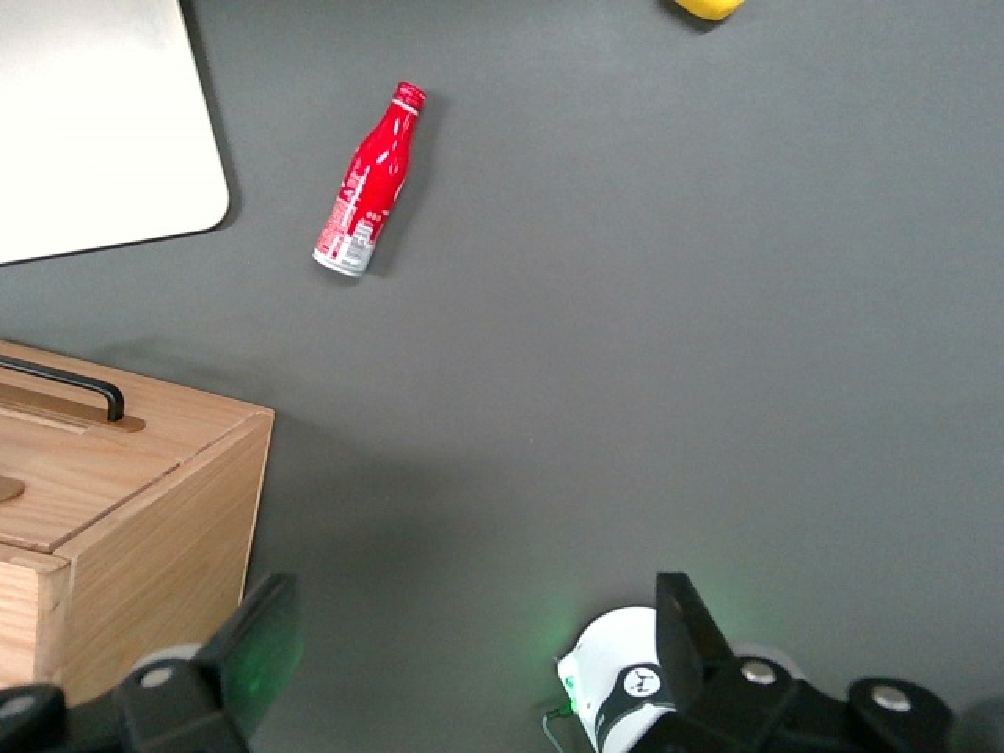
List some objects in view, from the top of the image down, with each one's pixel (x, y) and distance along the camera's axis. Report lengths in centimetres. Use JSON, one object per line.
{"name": "silver laptop", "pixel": [107, 138], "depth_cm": 59.9}
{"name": "red bottle", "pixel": [372, 182], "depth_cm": 57.1}
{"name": "wooden box", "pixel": [126, 540], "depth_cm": 41.5}

